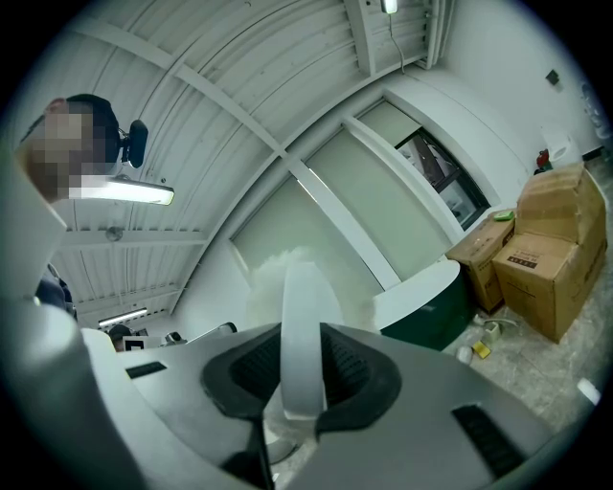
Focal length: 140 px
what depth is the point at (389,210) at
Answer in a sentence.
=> The point at (389,210) appears at a camera distance of 59in.
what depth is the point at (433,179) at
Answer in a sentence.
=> The point at (433,179) appears at a camera distance of 58in.
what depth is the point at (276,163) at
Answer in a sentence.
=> The point at (276,163) appears at a camera distance of 70in.
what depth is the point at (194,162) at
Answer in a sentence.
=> The point at (194,162) appears at a camera distance of 48in.
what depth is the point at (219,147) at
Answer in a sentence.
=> The point at (219,147) appears at a camera distance of 50in.
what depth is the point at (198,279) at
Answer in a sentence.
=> The point at (198,279) appears at a camera distance of 103in.
